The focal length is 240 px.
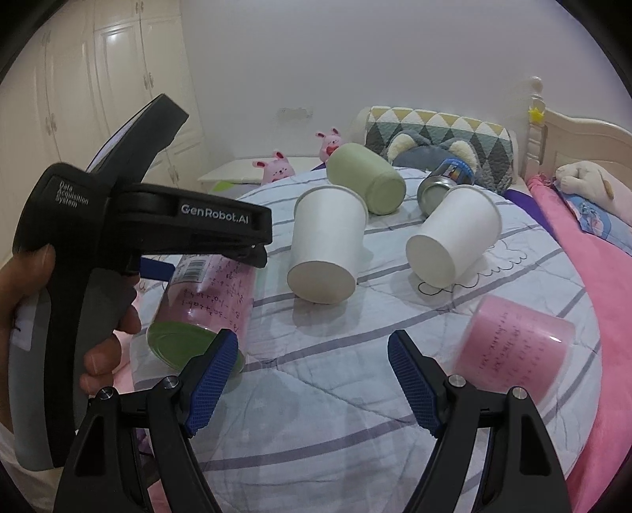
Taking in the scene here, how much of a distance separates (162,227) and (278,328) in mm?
119

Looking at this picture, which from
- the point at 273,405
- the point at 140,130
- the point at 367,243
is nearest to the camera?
the point at 140,130

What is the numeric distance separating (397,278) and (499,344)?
0.121 meters

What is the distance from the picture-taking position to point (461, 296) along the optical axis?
0.181 meters

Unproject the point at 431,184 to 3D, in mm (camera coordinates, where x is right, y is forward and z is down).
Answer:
(140, 248, -100)

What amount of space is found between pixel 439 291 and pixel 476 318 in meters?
0.083

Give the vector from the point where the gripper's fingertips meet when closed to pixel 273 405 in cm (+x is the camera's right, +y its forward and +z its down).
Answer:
(-2.6, 0.7, 4.9)

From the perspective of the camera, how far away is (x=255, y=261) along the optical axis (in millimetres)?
168

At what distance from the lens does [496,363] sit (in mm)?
95

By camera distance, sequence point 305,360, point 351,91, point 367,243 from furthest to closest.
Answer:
1. point 351,91
2. point 367,243
3. point 305,360

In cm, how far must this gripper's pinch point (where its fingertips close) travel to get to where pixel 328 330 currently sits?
5.0

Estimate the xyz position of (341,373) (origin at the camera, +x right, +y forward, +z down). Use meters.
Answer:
(0.019, 0.150, 0.067)

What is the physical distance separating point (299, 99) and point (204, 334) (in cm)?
144.5

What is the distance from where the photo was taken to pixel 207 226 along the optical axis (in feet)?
0.339

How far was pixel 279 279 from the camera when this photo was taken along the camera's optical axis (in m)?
0.226

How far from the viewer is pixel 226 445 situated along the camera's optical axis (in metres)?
0.115

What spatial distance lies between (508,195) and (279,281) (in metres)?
0.905

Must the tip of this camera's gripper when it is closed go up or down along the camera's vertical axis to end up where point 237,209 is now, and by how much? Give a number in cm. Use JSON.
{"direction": "up", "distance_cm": 6.7}

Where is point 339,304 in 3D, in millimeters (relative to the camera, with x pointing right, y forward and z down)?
(22, 195, 28)

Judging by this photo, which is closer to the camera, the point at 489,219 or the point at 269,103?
the point at 489,219

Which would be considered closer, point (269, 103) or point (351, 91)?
point (351, 91)

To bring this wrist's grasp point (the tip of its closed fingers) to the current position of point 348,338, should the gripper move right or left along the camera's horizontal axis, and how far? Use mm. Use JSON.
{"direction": "right", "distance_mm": 25}

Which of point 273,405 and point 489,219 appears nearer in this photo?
point 273,405

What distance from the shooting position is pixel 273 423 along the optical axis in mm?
127

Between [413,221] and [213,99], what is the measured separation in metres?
1.880

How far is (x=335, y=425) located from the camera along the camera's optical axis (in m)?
0.122

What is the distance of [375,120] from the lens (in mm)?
909
